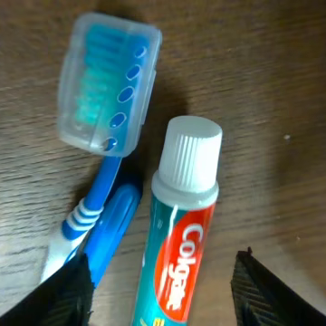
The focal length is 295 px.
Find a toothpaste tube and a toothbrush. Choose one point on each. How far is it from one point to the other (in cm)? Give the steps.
Toothpaste tube: pixel (178, 249), depth: about 9.7 cm
Toothbrush: pixel (105, 86), depth: about 7.7 cm
Difference across the image: about 5.3 cm
Depth difference = 9.7 - 7.7 = 2.0 cm
Total distance = sqrt(difference across the image^2 + depth difference^2) = sqrt(5.3^2 + 2.0^2) = 5.7 cm
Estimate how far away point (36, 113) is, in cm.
9.7
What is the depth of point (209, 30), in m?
0.086
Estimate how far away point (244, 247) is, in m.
0.128
